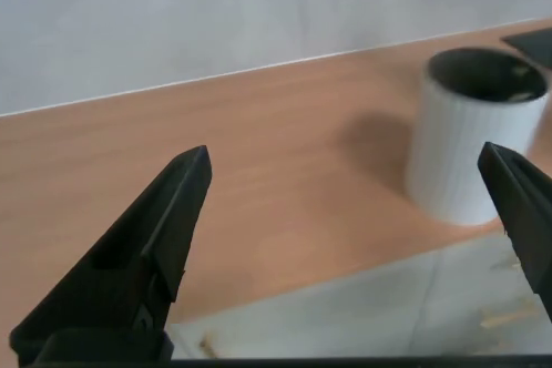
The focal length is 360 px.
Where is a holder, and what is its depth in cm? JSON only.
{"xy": [471, 135], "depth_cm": 41.0}
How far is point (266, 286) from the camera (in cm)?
45.5
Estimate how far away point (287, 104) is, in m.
0.756
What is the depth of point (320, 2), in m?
0.824
